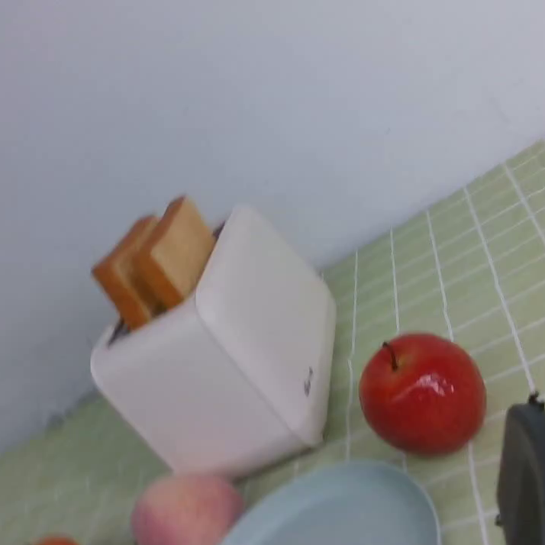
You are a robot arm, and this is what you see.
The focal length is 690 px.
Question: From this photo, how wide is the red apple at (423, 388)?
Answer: about 3.1 in

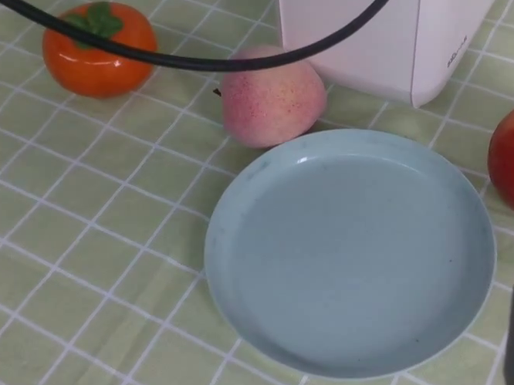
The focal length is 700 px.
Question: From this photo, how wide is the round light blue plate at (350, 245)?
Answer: about 7.3 in

